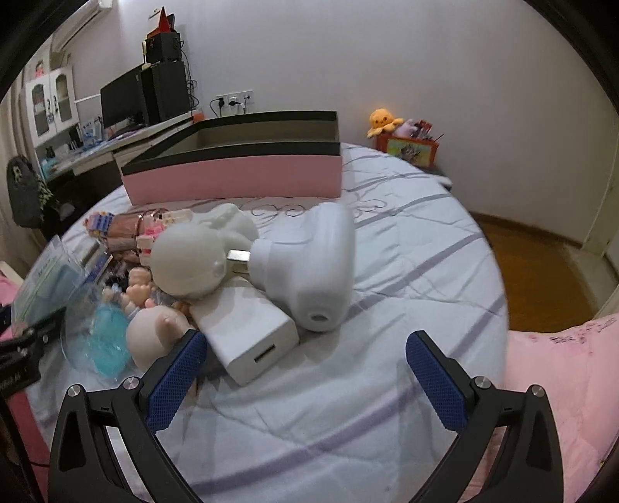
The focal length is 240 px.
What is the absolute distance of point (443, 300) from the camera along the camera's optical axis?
0.439 feet

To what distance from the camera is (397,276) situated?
0.15 metres

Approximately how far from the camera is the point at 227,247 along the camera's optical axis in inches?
4.93

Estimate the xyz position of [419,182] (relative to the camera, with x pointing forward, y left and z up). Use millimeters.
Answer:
(257, -141, 101)

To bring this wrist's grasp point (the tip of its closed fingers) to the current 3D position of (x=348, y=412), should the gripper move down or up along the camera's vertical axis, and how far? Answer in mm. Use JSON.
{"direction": "down", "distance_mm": 30}

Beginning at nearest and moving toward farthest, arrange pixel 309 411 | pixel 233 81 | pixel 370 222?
1. pixel 309 411
2. pixel 370 222
3. pixel 233 81

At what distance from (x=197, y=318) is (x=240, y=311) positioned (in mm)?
24

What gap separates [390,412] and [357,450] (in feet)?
0.08

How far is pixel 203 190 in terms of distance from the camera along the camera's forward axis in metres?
0.24

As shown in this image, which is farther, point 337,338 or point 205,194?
point 205,194

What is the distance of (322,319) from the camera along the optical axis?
113 millimetres

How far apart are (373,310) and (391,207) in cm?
12.3

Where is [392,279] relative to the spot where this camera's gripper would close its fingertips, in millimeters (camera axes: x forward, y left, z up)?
(19, -56, 27)

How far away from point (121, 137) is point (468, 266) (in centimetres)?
154.4

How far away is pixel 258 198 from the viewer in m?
0.23

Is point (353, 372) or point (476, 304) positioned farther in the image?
point (476, 304)

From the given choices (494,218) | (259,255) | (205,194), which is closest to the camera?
(259,255)

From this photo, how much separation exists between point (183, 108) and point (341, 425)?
61.96 inches

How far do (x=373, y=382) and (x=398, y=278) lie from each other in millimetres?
73

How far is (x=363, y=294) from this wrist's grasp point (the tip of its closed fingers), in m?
0.04

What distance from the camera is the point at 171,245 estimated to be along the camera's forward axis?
0.11m

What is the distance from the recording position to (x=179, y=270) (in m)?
0.11

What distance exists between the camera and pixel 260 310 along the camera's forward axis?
11.2cm

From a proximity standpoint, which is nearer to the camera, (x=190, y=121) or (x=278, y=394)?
(x=278, y=394)

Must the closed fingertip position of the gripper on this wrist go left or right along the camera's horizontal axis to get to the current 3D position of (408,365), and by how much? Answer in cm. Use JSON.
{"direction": "right", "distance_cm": 5.2}

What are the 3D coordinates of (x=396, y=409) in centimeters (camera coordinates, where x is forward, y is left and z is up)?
(9.0, -4.2, -6.7)

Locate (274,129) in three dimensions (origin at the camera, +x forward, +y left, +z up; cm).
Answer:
(38.2, 5.5, 24.7)
